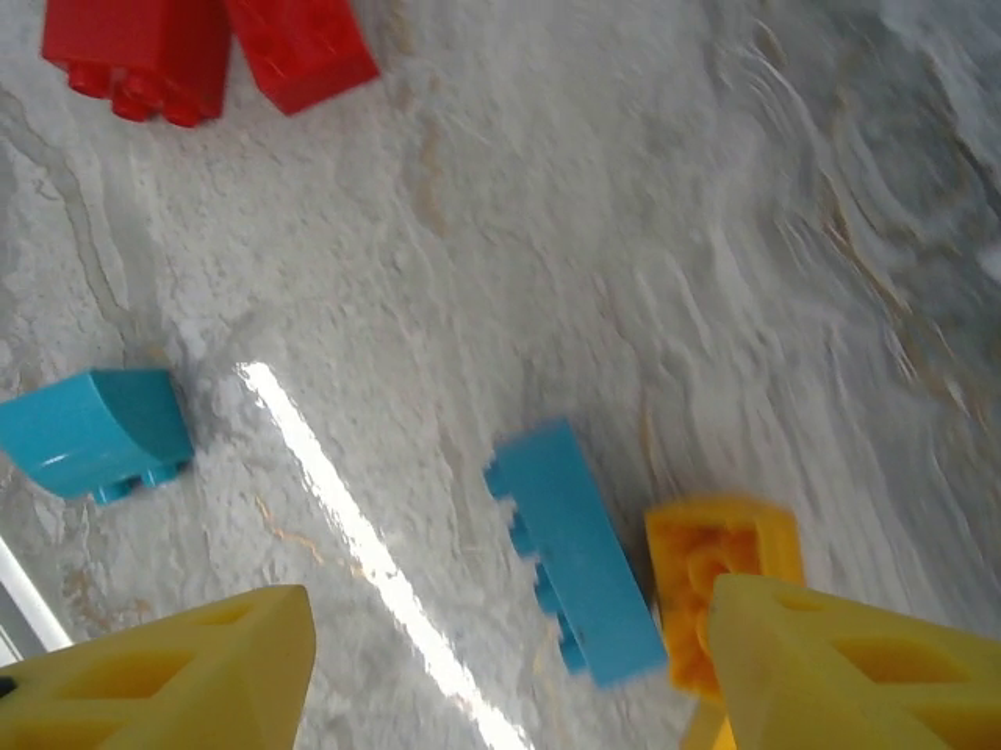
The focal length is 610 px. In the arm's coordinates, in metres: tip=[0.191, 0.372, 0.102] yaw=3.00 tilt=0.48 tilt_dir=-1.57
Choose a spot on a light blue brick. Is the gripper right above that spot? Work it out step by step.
Light blue brick: at (571, 571)
Going straight down, the gripper lands at: (524, 530)
Gap right in the image ≈ 0.011 m
Gap up in the image ≈ -0.009 m
Image right, in the arm's axes = (cos(yaw), sin(yaw)) = (cos(3.00), sin(3.00)) = (-0.990, 0.141)
Image up, in the arm's axes = (-sin(yaw), cos(yaw)) = (-0.141, -0.990)
Move = gap right * image right + gap up * image up = 0.011 * (-0.990, 0.141) + (-0.009) * (-0.141, -0.990) = (-0.010, 0.010) m
Goal = tip + move = (0.191, 0.372) + (-0.010, 0.010) = (0.181, 0.382) m
Length of the move = sqrt((-0.010)^2 + 0.010^2) = 0.014 m
Lined up (within 0.02 m)? 0.014 < 0.02, so yes
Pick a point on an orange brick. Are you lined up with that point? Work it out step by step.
Orange brick: at (682, 591)
Going straight down, the gripper lands at: (524, 530)
Gap right in the image ≈ 0.040 m
Gap up in the image ≈ -0.019 m
Image right, in the arm's axes = (cos(yaw), sin(yaw)) = (cos(3.00), sin(3.00)) = (-0.990, 0.141)
Image up, in the arm's axes = (-sin(yaw), cos(yaw)) = (-0.141, -0.990)
Move = gap right * image right + gap up * image up = 0.040 * (-0.990, 0.141) + (-0.019) * (-0.141, -0.990) = (-0.037, 0.024) m
Goal = tip + move = (0.191, 0.372) + (-0.037, 0.024) = (0.154, 0.396) m
Length of the move = sqrt((-0.037)^2 + 0.024^2) = 0.044 m
Lined up (within 0.02 m)? 0.044 >= 0.02, so no
